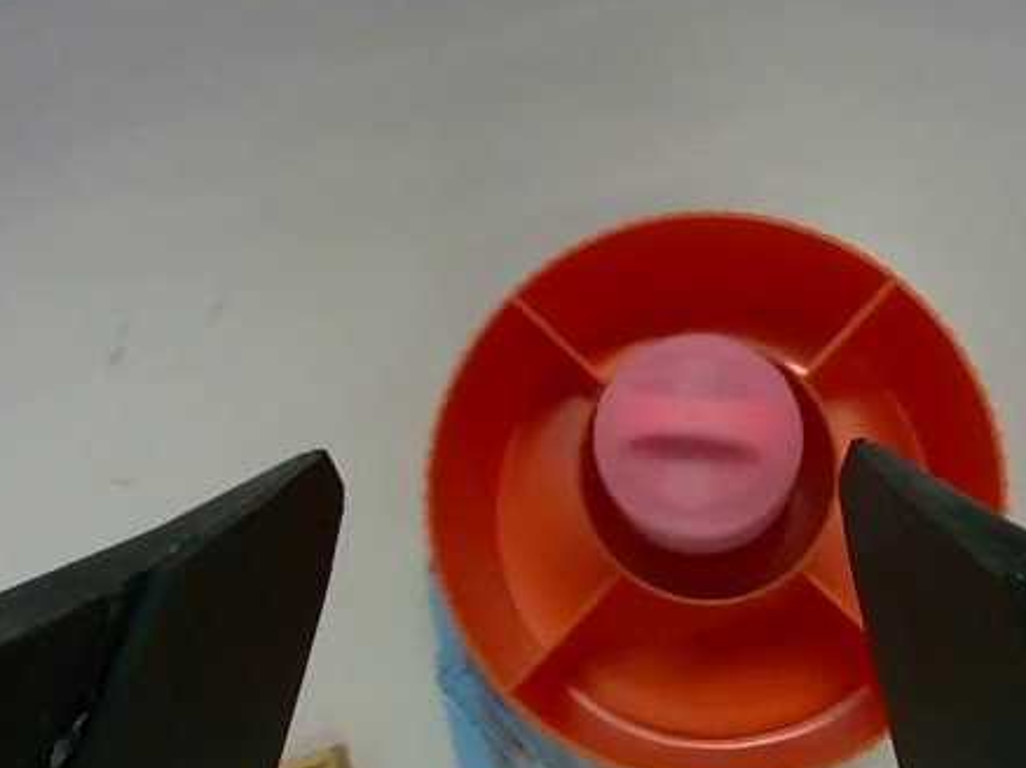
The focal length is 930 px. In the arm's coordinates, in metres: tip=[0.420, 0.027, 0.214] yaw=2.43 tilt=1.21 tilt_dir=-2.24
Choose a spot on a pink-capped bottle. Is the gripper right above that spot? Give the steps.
Pink-capped bottle: pixel (699, 441)
Where the gripper would land: (625, 520)
Gap right in the picture: about 0.017 m
Gap up in the picture: about 0.014 m
Picture right, in the arm's axes = (cos(yaw), sin(yaw)) = (cos(2.43), sin(2.43)) = (-0.757, 0.653)
Picture up, in the arm's axes = (-sin(yaw), cos(yaw)) = (-0.653, -0.757)
Move = gap right * picture right + gap up * picture up = 0.017 * (-0.757, 0.653) + 0.014 * (-0.653, -0.757) = (-0.022, 0.001) m
Goal = tip + move = (0.420, 0.027) + (-0.022, 0.001) = (0.398, 0.028) m
Distance to move = sqrt((-0.022)^2 + 0.001^2) = 0.022 m
Lined up (within 0.02 m)? 0.022 >= 0.02, so no
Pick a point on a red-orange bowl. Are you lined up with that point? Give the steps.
Red-orange bowl: pixel (666, 654)
Where the gripper would land: (625, 520)
Gap right in the picture: about 0.004 m
Gap up in the picture: about -0.026 m
Picture right, in the arm's axes = (cos(yaw), sin(yaw)) = (cos(2.43), sin(2.43)) = (-0.757, 0.653)
Picture up, in the arm's axes = (-sin(yaw), cos(yaw)) = (-0.653, -0.757)
Move = gap right * picture right + gap up * picture up = 0.004 * (-0.757, 0.653) + (-0.026) * (-0.653, -0.757) = (0.014, 0.022) m
Goal = tip + move = (0.420, 0.027) + (0.014, 0.022) = (0.434, 0.049) m
Distance to move = sqrt(0.014^2 + 0.022^2) = 0.026 m
Lined up (within 0.02 m)? 0.026 >= 0.02, so no
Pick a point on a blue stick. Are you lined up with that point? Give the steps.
Blue stick: pixel (514, 759)
Where the gripper would land: (625, 520)
Gap right in the picture: about -0.054 m
Gap up in the picture: about -0.057 m
Picture right, in the arm's axes = (cos(yaw), sin(yaw)) = (cos(2.43), sin(2.43)) = (-0.757, 0.653)
Picture up, in the arm's axes = (-sin(yaw), cos(yaw)) = (-0.653, -0.757)
Move = gap right * picture right + gap up * picture up = -0.054 * (-0.757, 0.653) + (-0.057) * (-0.653, -0.757) = (0.078, 0.008) m
Goal = tip + move = (0.420, 0.027) + (0.078, 0.008) = (0.498, 0.035) m
Distance to move = sqrt(0.078^2 + 0.008^2) = 0.078 m
Lined up (within 0.02 m)? 0.078 >= 0.02, so no
